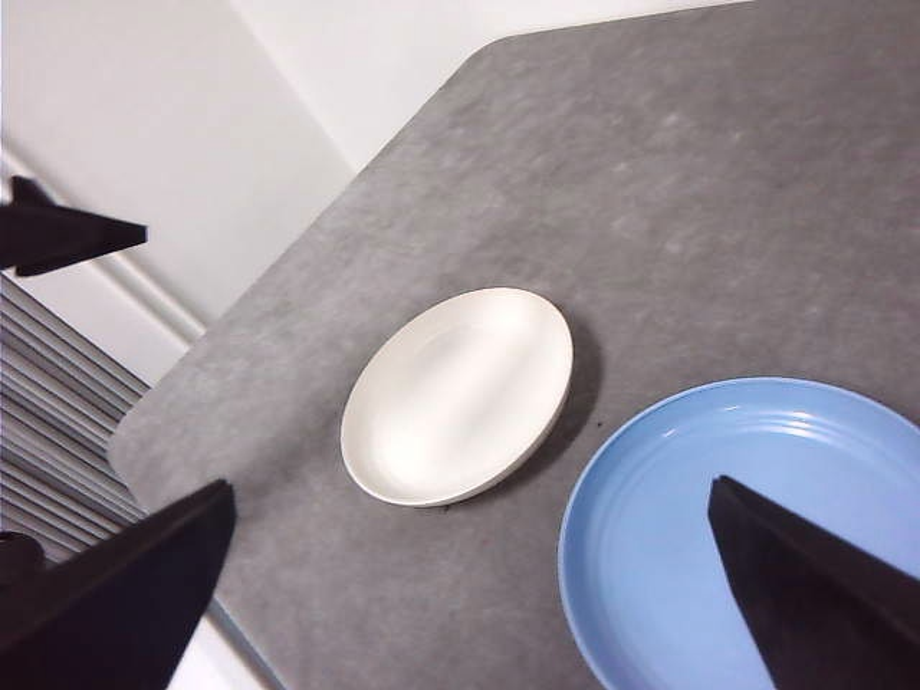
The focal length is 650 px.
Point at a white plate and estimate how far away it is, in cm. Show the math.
Pixel: (457, 396)
Edges: (365, 491), (552, 304)
Apparent size = sqrt((552 - 365)^2 + (491 - 304)^2) = 264 px
True size ≈ 19.6 cm
Depth = focal length * true size / apparent size = 650 * 19.6 / 264 = 48.3 cm
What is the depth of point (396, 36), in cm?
101.8
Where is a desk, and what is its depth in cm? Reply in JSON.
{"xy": [690, 189], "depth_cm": 55.1}
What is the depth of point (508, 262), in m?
0.610
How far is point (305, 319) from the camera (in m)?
0.714
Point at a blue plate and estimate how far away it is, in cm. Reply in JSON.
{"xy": [654, 532], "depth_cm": 36.6}
